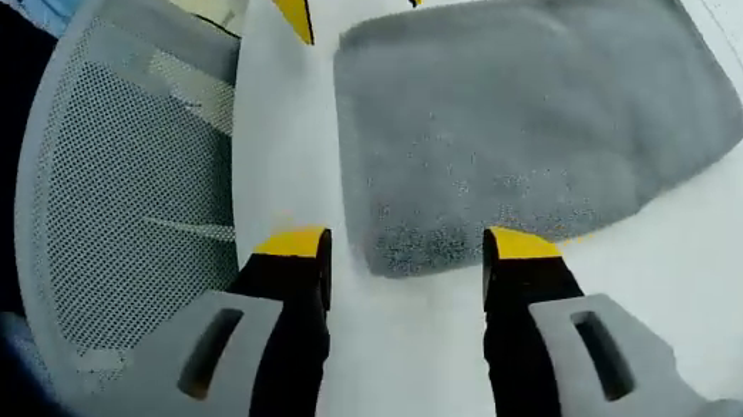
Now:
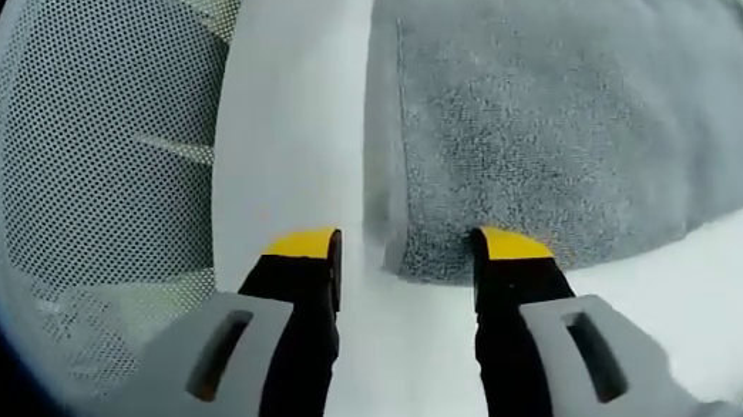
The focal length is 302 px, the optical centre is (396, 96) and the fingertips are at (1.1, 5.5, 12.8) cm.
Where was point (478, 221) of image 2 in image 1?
[439, 224]
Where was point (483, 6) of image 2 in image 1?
[421, 59]
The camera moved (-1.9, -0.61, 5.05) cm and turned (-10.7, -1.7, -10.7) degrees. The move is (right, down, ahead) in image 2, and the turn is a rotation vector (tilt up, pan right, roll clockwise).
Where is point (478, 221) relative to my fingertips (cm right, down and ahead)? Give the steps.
Match in image 1: (439, 224)
Lens distortion: too large to triangulate
Depth by eye ≈ 12.2 cm
Right of the camera ≈ 3.6 cm
Down from the camera ≈ 5.5 cm
From the fingertips = (right, down, depth) - fingertips = (3.6, 5.5, 12.2) - (1.1, 5.5, 12.8) = (2.5, 0.0, -0.6) cm
Between the fingers? maybe
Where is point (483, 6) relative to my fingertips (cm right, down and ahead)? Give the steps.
Match in image 1: (421, 59)
Lens distortion: too large to triangulate
Depth by eye ≈ 15.6 cm
Right of the camera ≈ 4.7 cm
Down from the camera ≈ -5.0 cm
From the fingertips = (right, down, depth) - fingertips = (4.7, -5.0, 15.6) - (1.1, 5.5, 12.8) = (3.6, -10.5, 2.8) cm
Between the fingers? no
